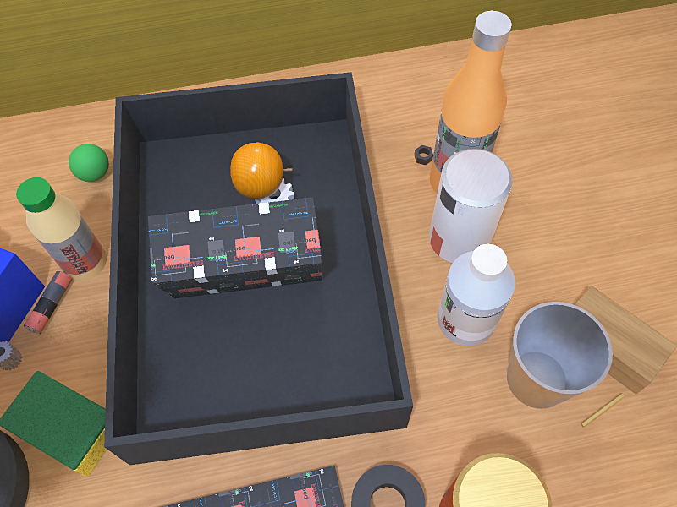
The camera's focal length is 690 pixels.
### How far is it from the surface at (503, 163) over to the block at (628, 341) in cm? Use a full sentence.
The actual distance between the surface at (503, 163) and the block at (628, 341) is close to 20.5 cm.

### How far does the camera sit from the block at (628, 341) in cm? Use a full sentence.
The block at (628, 341) is at a depth of 64.4 cm.

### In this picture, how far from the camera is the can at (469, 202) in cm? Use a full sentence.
From the viewpoint of this photo, the can at (469, 202) is 62.4 cm away.

